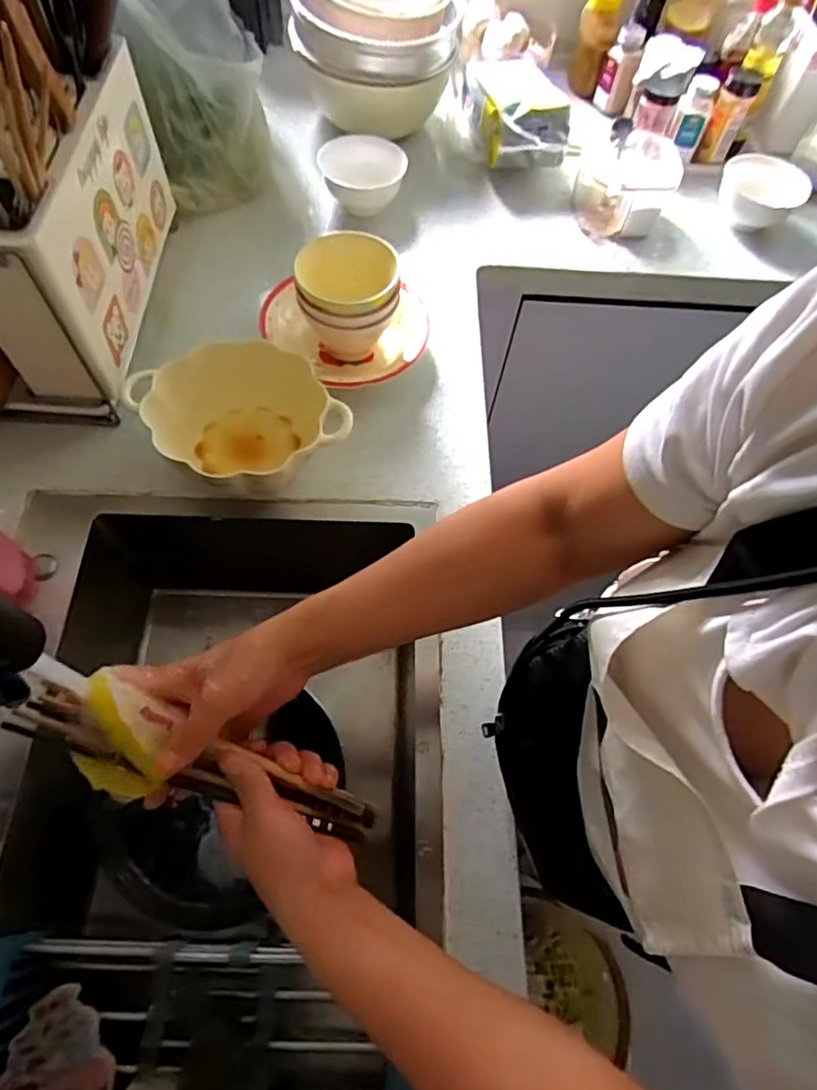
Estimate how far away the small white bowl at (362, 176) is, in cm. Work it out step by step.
Opposite edges: (316, 163), (408, 163)
Physical span: about 13.8 cm
Span in the image = 408 - 316 = 92 px
Focal length: about 610 px
Distance from the camera = focal length * physical span / span in the image = 610 * 13.8 / 92 = 91.5 cm
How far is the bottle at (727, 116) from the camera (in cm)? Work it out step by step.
Opposite edges: (748, 69), (706, 165)
Physical span: about 16.5 cm
Span in the image = sqrt((748 - 706)^2 + (165 - 69)^2) = 105 px
Distance from the camera = focal length * physical span / span in the image = 610 * 16.5 / 105 = 95.9 cm
